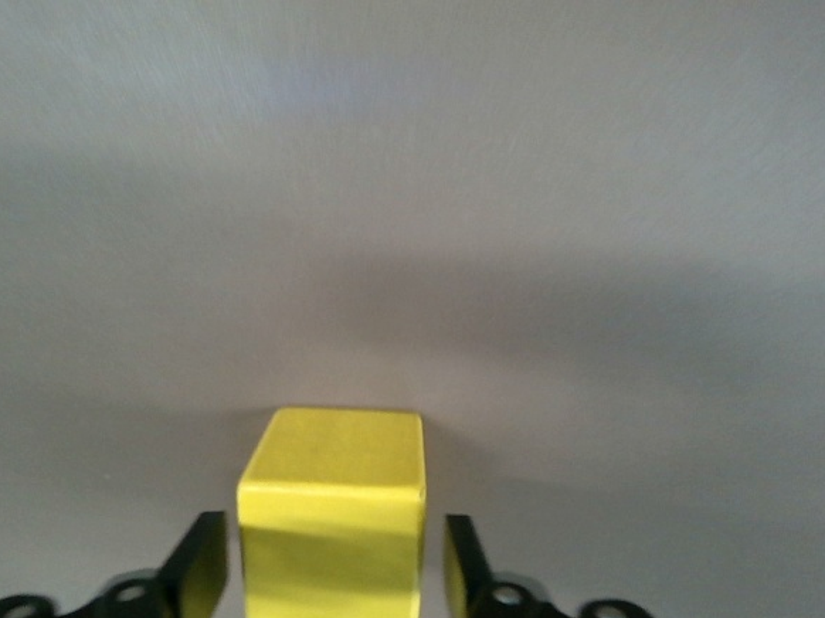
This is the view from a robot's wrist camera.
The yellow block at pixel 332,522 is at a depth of 14 centimeters.
